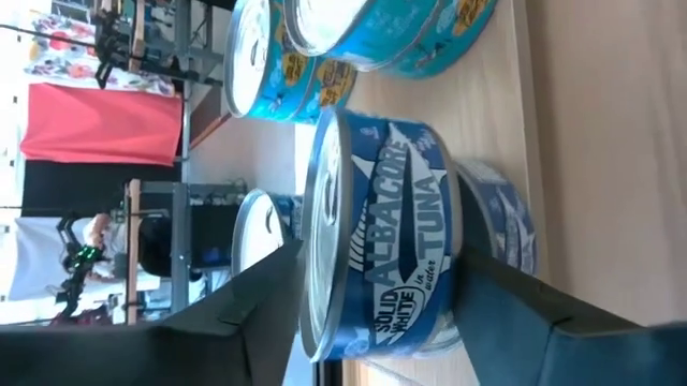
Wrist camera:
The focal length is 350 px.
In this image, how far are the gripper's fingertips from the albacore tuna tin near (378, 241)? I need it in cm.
2.7 centimeters
